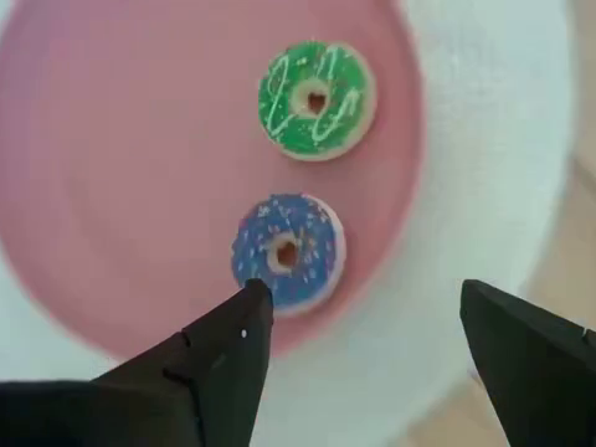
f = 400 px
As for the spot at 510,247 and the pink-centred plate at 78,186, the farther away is the pink-centred plate at 78,186.
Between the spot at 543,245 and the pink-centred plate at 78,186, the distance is 21.1 cm.
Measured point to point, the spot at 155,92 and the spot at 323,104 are 8.2 cm apart.
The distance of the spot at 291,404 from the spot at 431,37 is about 17.5 cm.
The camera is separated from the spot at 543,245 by 15.9 cm.
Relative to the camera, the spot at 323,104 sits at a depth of 16.6 cm.
